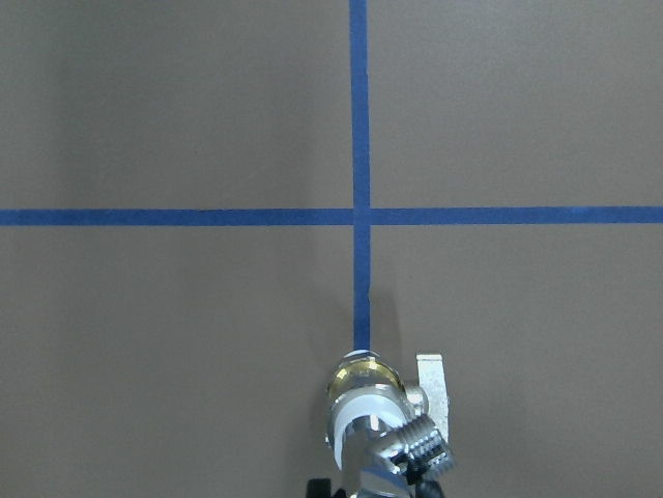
how far away is the silver threaded pipe at (411, 448) from pixel (392, 279)
I need it in cm. Tell me briefly. Answer: Best guess: 12.7 cm.
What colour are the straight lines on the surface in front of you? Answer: The straight lines are blue.
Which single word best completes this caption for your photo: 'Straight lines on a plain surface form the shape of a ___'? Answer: Cross
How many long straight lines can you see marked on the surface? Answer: There are two long straight lines.
In this picture, how far from the camera is the silver threaded pipe at (411, 448)? I need it in cm. Tell me briefly. Answer: 16.9 cm from the camera.
how far is the point at (364, 392) from pixel (488, 323) in real life
I need it in cm. Tell me briefly. Answer: Around 10.6 cm, point to point.
Work out how much farther pixel (392, 279) lies from the camera than the point at (364, 392) does. I need it in cm. Tell me briefly. Answer: The gap is 6.8 cm.
